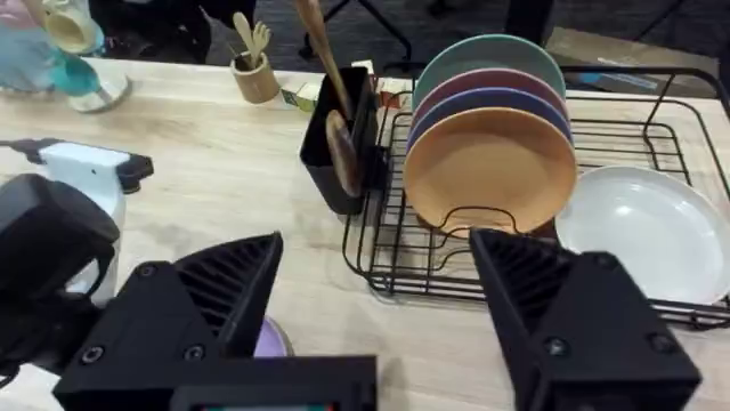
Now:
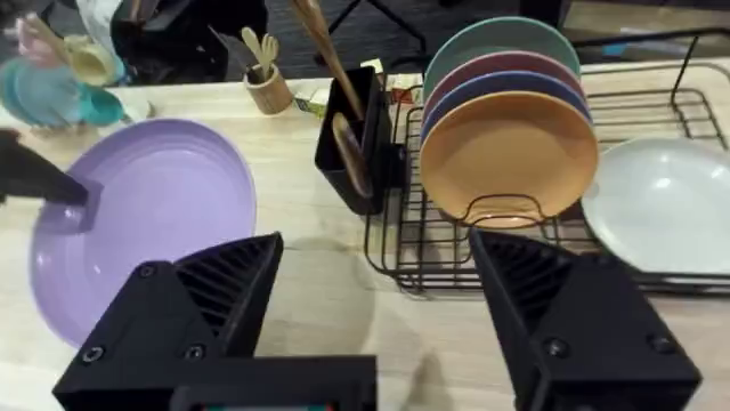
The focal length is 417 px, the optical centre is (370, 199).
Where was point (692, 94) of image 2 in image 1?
[663, 129]
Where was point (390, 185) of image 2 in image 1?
[372, 187]
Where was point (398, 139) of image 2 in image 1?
[383, 142]
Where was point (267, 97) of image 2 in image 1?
[253, 86]
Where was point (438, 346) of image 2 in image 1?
[404, 350]
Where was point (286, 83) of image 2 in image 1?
[274, 74]
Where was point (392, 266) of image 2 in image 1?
[367, 268]
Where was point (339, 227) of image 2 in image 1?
[315, 224]
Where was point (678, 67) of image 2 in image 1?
[653, 102]
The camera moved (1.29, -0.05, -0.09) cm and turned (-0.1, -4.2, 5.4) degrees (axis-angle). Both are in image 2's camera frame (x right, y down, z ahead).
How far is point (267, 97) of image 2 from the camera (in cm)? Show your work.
Same point in image 1: (253, 86)
Lens distortion: small
Corrected for the turn = (253, 86) rotated by (0.1, 4.2, -5.4) degrees = (275, 97)
Parallax in x = 275 − 267 = 8 px, too small to triangulate
Depth by eye ≈ 66.2 cm
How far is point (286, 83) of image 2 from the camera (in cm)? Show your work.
Same point in image 1: (274, 74)
Lens distortion: small
Corrected for the turn = (274, 74) rotated by (0.1, 4.2, -5.4) degrees = (294, 83)
Parallax in x = 294 − 286 = 8 px, too small to triangulate
Depth by eye ≈ 71.1 cm
